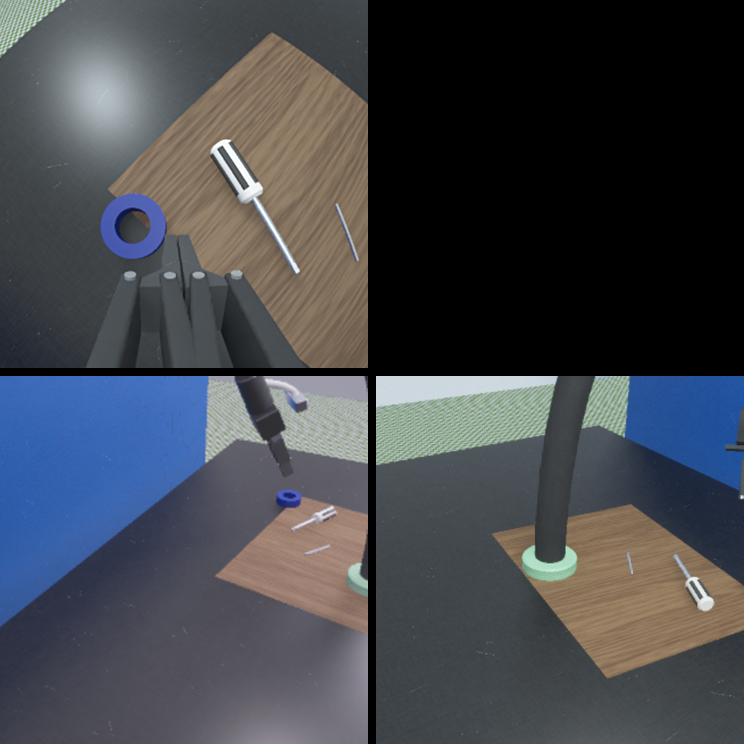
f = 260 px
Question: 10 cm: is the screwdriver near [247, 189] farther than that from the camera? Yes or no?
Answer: yes

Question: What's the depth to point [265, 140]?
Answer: About 26.9 cm from the camera.

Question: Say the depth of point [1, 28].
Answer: Looks like 159.6 cm.

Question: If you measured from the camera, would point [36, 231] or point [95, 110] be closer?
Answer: Point [36, 231] is the nearer one.

